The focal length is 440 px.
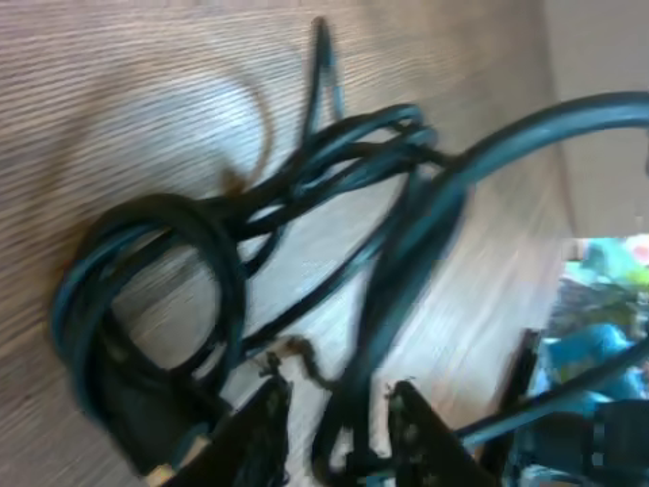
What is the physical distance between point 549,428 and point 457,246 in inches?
8.68

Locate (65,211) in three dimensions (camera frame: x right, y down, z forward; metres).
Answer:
(-0.092, -0.011, 0.159)

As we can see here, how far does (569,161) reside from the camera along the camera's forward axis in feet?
2.64

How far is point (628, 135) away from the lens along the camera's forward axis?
0.73m

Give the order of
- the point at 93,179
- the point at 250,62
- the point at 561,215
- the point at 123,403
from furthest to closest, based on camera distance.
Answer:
the point at 561,215 > the point at 250,62 > the point at 93,179 > the point at 123,403

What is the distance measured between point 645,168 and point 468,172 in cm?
87.2

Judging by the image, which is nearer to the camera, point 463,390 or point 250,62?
point 250,62

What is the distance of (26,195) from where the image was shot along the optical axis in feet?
0.49

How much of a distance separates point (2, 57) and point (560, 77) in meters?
0.83

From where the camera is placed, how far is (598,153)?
771 millimetres

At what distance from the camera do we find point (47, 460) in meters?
0.15

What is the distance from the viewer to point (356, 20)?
0.30m

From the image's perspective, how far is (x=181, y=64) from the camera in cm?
19.6

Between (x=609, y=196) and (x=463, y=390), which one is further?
(x=609, y=196)

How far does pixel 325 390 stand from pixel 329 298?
0.05 m

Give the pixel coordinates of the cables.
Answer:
(184,272)

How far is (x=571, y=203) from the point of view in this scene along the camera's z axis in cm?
82.8

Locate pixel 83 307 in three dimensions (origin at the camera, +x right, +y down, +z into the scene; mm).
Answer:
(-78, 21, 146)
